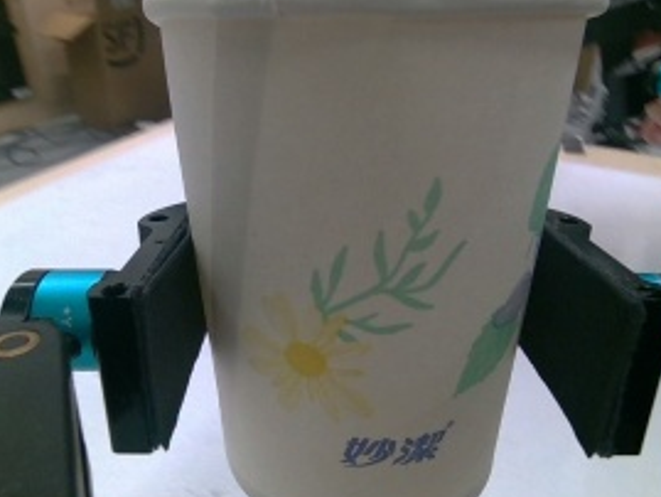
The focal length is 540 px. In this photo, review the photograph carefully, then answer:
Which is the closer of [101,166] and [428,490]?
[428,490]

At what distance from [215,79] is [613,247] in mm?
374

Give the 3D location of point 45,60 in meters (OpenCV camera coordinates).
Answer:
(-1.400, -0.923, 2.530)

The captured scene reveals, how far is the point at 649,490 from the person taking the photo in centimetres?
20.9

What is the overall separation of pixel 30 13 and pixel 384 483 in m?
2.952

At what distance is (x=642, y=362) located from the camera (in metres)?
0.070

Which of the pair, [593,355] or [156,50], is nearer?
[593,355]

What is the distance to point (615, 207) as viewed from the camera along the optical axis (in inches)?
16.89

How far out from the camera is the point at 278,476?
8.9 cm

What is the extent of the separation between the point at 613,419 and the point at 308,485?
46mm

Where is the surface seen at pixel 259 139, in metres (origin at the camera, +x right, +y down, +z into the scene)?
(-0.008, -0.013, 0.061)

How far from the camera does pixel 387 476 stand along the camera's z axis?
84mm

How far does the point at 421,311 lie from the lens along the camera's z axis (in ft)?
0.226

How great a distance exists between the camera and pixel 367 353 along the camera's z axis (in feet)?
0.235

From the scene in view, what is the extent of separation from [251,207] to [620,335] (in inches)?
1.96

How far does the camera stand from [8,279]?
0.323 metres

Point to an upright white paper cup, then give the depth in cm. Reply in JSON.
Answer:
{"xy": [367, 225], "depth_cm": 6.2}

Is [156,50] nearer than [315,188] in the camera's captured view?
No
